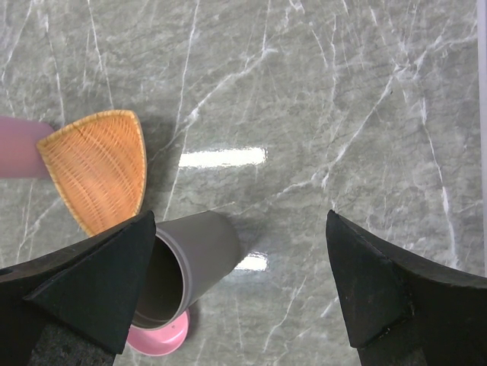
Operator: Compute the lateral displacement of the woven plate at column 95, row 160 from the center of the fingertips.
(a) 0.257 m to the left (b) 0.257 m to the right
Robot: a
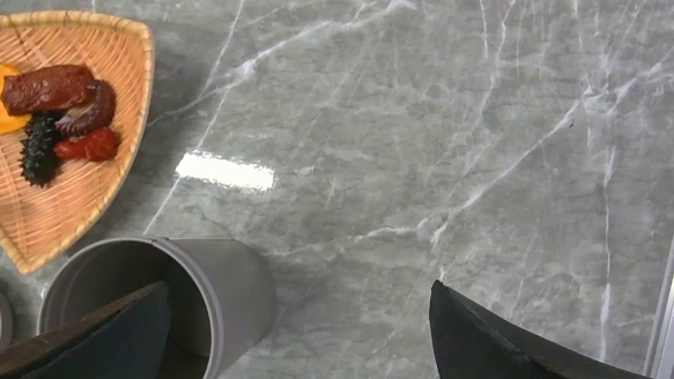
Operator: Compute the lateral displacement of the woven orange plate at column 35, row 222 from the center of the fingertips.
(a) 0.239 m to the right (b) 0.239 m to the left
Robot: b
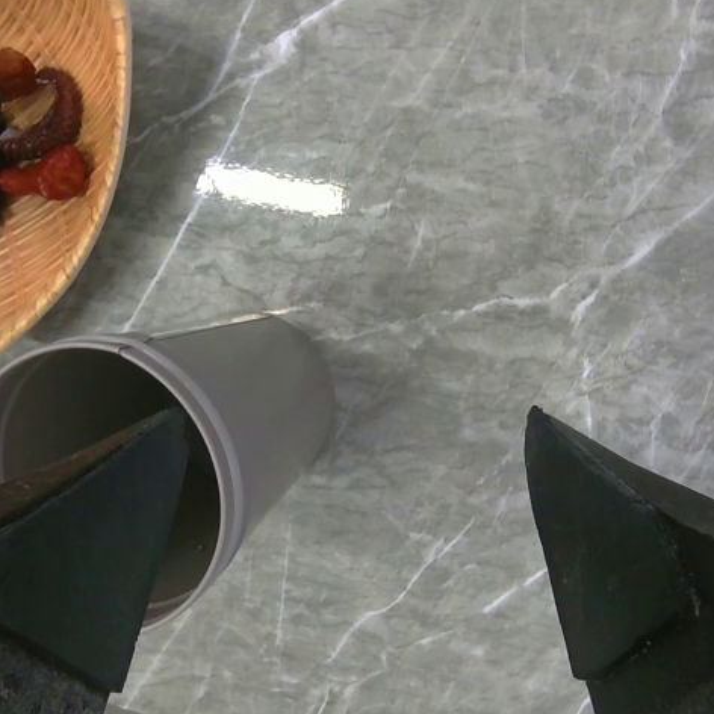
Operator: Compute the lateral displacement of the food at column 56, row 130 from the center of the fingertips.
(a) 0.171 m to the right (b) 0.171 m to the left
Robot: b
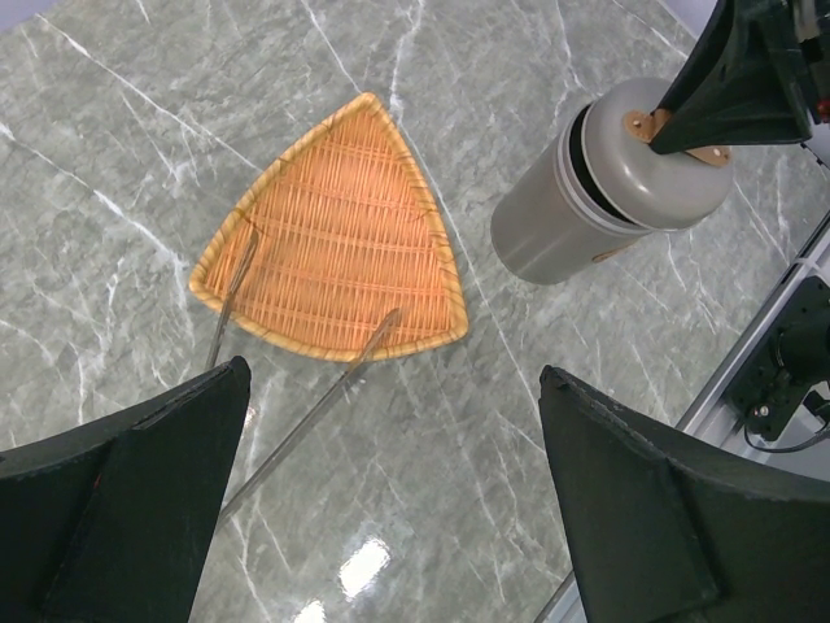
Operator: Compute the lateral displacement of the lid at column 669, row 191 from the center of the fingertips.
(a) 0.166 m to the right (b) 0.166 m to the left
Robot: a
